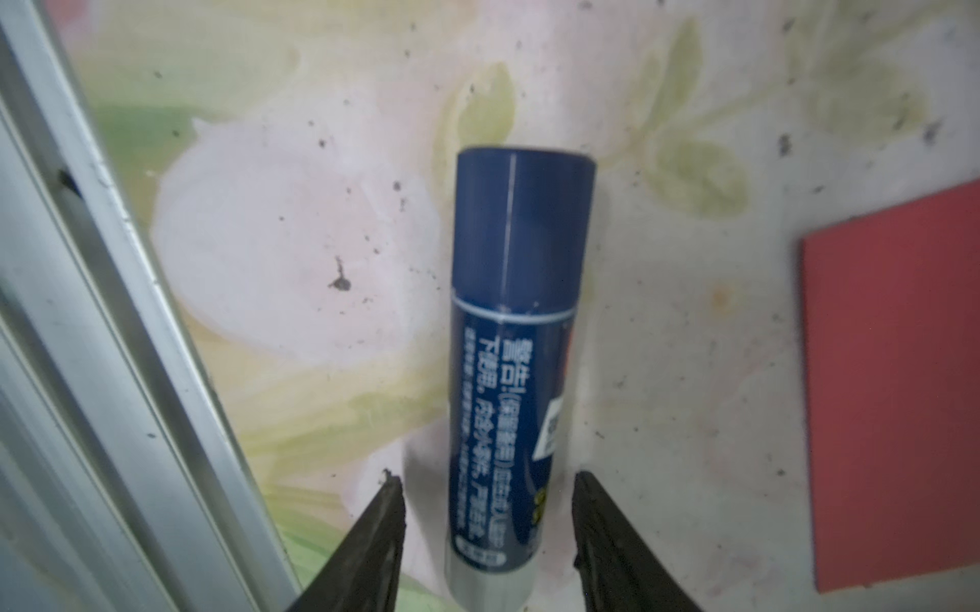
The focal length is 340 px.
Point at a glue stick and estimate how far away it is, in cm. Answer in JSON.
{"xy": [512, 330], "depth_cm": 6.2}
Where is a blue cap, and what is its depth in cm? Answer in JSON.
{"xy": [512, 283], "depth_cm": 6.0}
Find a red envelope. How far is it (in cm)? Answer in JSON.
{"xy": [876, 393], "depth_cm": 8.6}
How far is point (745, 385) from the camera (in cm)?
8.8
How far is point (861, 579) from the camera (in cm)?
10.4
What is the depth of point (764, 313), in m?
0.082
